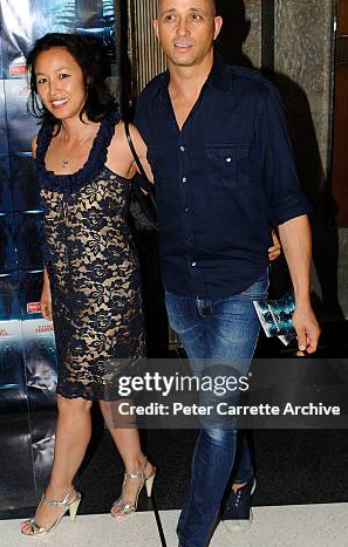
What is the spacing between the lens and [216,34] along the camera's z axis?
6.36 feet

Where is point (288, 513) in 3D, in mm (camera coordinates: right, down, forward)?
(332, 695, 2398)

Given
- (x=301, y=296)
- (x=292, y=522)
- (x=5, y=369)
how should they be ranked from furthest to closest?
(x=5, y=369) → (x=292, y=522) → (x=301, y=296)

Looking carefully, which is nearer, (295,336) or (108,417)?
(295,336)

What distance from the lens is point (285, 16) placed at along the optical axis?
3269 millimetres

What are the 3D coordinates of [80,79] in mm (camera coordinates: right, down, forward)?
(-234, -485, 2068)

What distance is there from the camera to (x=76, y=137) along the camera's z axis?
2101 mm

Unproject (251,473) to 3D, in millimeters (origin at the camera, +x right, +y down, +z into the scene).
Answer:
(220, 570, 2360)

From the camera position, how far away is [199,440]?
80.1 inches

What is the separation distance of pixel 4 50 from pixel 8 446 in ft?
4.40

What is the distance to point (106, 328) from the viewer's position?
2.17 m

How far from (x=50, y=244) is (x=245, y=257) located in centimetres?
51

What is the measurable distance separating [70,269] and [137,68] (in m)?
1.31

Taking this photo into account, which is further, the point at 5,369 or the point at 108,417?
the point at 5,369

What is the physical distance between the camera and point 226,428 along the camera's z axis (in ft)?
6.54

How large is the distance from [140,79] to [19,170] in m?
0.69

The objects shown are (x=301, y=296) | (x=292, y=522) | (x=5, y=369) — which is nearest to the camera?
(x=301, y=296)

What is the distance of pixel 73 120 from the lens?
2.10 metres

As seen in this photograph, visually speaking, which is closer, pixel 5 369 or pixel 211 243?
pixel 211 243

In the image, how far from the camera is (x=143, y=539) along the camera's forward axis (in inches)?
89.3

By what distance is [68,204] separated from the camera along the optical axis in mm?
2052

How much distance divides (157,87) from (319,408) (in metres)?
1.54

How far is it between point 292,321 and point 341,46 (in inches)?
65.4
